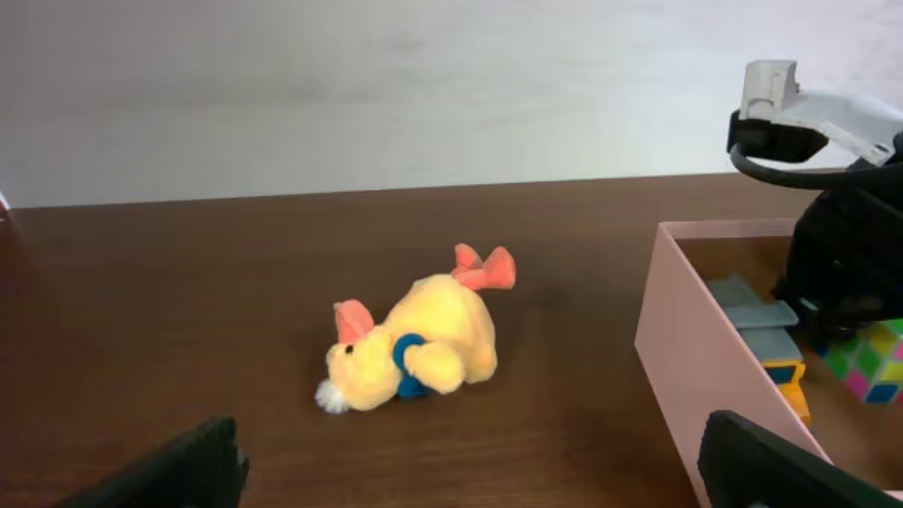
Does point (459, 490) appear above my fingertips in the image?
no
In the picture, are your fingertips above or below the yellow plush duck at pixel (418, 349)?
below
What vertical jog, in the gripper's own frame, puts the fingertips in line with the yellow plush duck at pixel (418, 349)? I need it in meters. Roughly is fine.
down: 0.10 m
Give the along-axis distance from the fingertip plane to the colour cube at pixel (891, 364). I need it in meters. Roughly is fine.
0.16 m
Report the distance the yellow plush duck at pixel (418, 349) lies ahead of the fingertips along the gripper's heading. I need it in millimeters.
173 mm
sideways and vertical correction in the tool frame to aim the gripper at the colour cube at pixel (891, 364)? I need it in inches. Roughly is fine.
right: 10 in; down: 4 in
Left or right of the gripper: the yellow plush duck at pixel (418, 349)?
left
